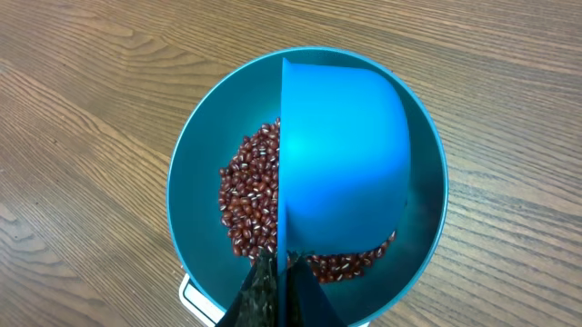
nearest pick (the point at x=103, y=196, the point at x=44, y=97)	point at x=103, y=196
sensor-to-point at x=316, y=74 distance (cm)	10.2
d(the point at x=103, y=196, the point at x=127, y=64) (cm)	17.0
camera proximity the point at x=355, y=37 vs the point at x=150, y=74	point at x=355, y=37
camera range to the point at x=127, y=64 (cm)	37.6
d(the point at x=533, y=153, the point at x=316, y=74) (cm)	21.9
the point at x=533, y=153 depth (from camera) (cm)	22.6
